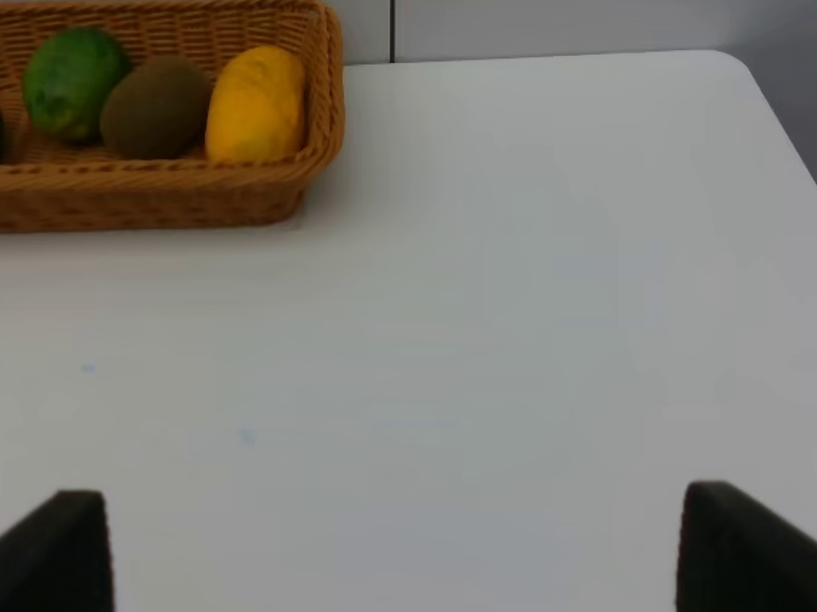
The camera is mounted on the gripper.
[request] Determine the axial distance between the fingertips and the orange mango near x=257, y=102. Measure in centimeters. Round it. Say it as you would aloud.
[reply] Forty-three centimetres.
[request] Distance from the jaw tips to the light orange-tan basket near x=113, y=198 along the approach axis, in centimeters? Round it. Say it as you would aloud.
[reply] Thirty-nine centimetres.
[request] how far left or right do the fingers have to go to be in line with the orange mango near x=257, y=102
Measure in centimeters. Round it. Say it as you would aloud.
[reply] Left by seven centimetres.
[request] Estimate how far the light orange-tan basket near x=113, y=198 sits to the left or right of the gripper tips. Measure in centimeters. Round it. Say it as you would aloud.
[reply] Left by fifteen centimetres.
